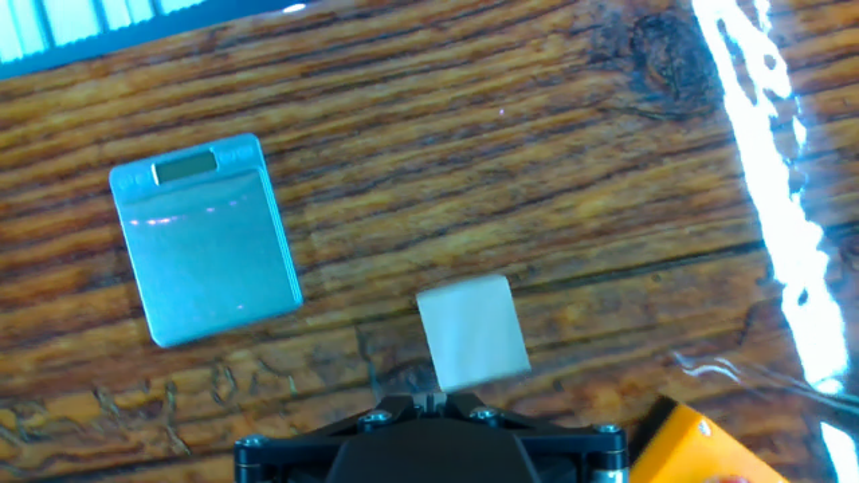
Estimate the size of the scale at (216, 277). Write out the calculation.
Actual span ≈ 12.8 cm
Edge pixels: (180, 150), (230, 327)
Span in the image = sqrt((230 - 180)^2 + (327 - 150)^2) = 184 px
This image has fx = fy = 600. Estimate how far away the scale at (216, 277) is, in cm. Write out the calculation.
Depth = focal length * actual span / span in the image = 600 * 12.8 / 184 = 41.7 cm
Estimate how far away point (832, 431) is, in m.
0.447
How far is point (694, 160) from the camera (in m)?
0.446
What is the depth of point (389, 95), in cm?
43.9
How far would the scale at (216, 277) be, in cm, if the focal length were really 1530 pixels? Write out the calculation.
Depth = focal length * actual span / span in the image = 1530 * 12.8 / 184 = 106.4 cm
